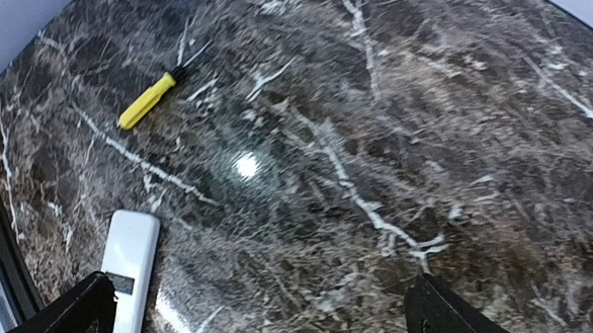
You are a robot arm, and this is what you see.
### If a tool sits on the right side of the white remote control in the camera's view and pushes it sideways, will the white remote control move away from the gripper?
yes

### Which half of the picture (right or left) would you mask so that the white remote control stays visible?
right

